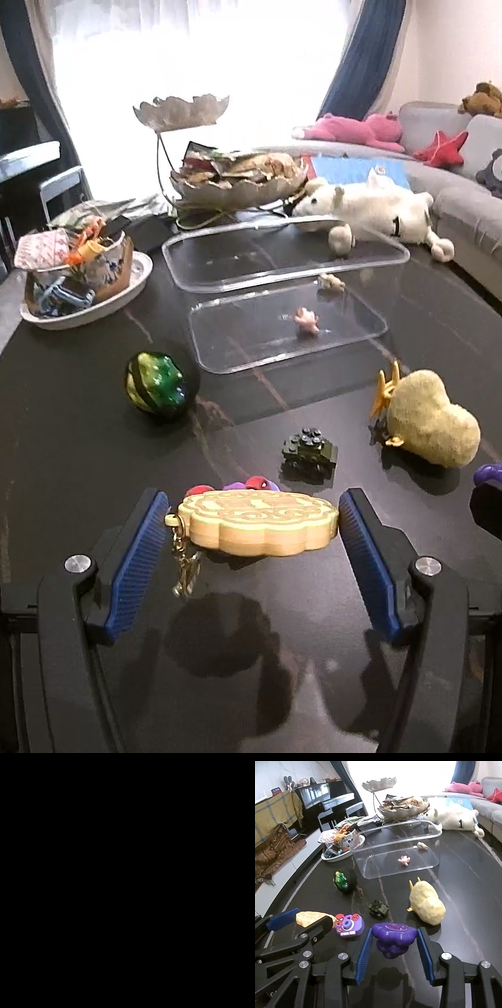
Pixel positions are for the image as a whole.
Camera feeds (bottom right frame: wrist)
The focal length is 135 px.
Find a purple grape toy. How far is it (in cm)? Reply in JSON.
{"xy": [394, 936], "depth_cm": 10.2}
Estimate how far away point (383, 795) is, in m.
2.165
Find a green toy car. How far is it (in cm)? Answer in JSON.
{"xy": [379, 908], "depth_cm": 25.5}
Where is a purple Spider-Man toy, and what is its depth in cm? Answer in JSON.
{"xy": [349, 925], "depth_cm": 23.5}
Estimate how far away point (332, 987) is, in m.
0.050
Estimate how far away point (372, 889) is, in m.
0.332
